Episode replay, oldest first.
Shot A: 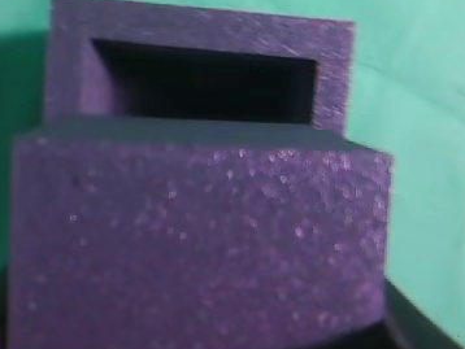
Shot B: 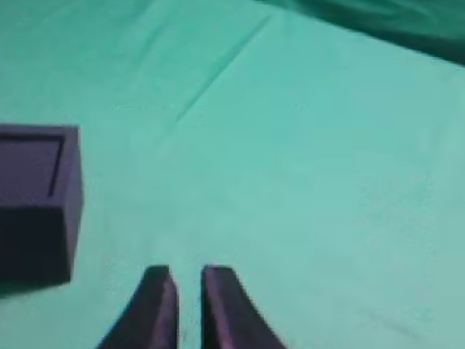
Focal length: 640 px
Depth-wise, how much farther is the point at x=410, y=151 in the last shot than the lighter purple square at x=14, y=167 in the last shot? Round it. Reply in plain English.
Taking the lighter purple square at x=14, y=167 in the last shot as the reference, the point at x=410, y=151 in the last shot is farther away by 17 centimetres.
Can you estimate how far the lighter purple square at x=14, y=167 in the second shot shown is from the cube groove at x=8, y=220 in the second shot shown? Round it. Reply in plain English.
Going straight from the cube groove at x=8, y=220 in the second shot shown to the lighter purple square at x=14, y=167 in the second shot shown covers 4 centimetres.
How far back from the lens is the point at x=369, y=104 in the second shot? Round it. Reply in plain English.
The point at x=369, y=104 in the second shot is at a depth of 67 centimetres.
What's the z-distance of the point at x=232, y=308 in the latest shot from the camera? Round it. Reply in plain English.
The point at x=232, y=308 in the latest shot lies at roughly 10 centimetres from the camera.
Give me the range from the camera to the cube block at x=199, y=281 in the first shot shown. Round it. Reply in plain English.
The cube block at x=199, y=281 in the first shot shown appears at a camera distance of 9 centimetres.
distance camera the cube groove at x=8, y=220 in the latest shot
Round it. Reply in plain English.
The cube groove at x=8, y=220 in the latest shot is at a depth of 43 centimetres.
